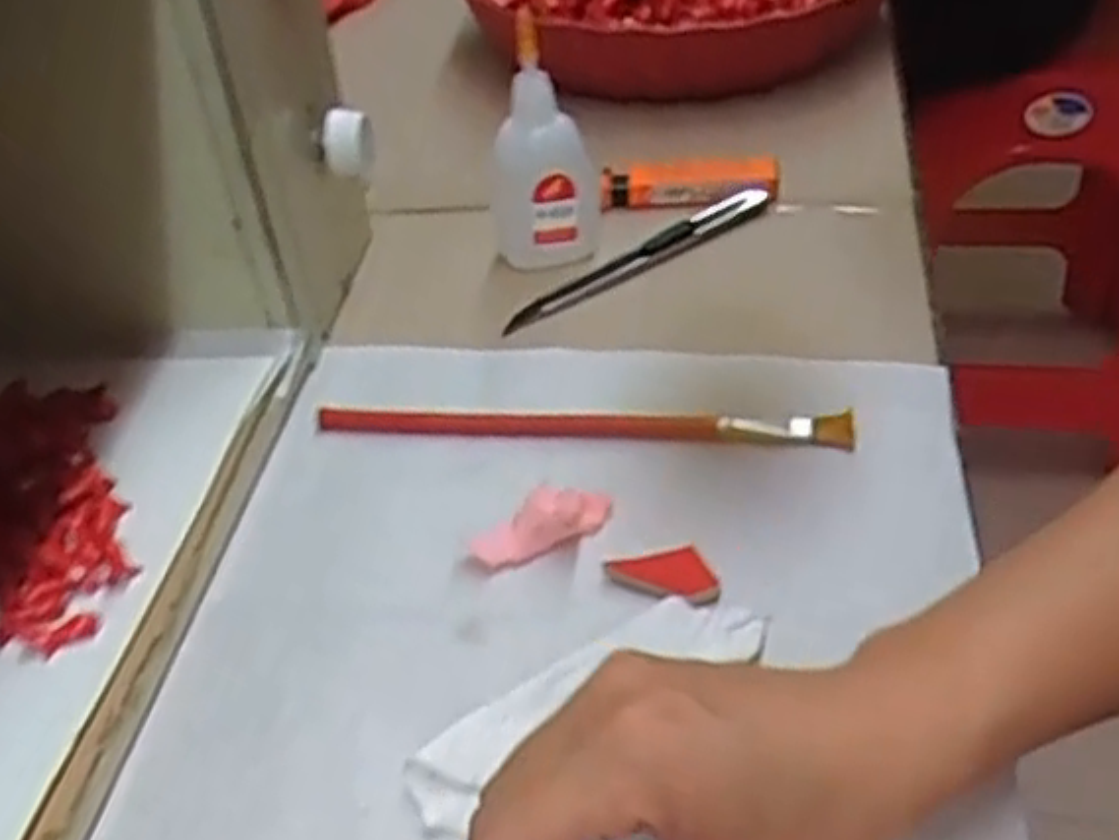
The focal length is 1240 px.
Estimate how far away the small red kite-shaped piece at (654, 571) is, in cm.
39.3
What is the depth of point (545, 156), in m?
0.499
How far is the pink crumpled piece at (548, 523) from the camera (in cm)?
40.8
